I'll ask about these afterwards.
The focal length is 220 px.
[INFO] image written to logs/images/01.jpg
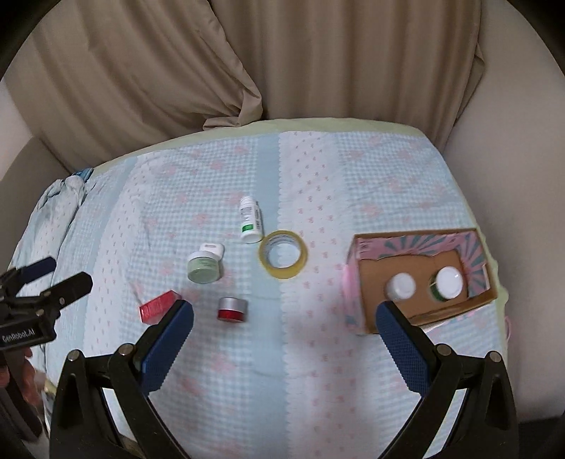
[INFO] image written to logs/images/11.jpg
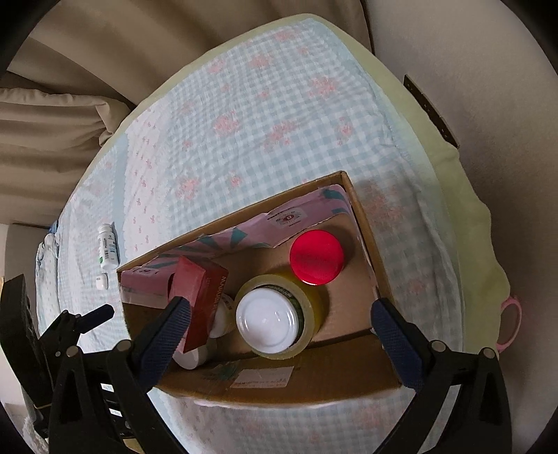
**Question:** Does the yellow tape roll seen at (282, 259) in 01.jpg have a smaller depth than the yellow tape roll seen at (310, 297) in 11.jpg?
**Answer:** no

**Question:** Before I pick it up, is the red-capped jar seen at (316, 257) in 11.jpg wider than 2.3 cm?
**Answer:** yes

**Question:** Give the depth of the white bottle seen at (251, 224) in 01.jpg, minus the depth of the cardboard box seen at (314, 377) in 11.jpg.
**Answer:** 29.0 cm

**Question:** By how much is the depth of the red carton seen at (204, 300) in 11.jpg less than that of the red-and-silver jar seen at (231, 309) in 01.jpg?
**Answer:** 17.1 cm

